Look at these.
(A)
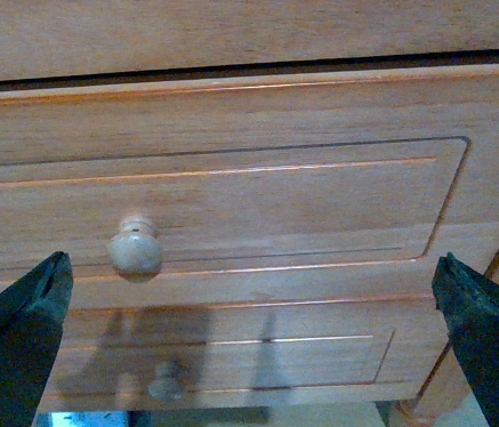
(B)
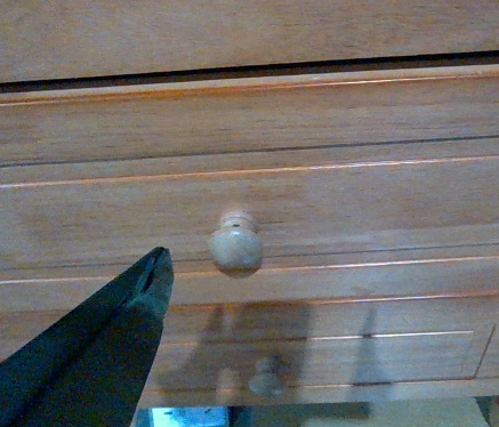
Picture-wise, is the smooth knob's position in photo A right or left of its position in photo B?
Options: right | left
left
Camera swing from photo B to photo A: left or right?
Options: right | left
right
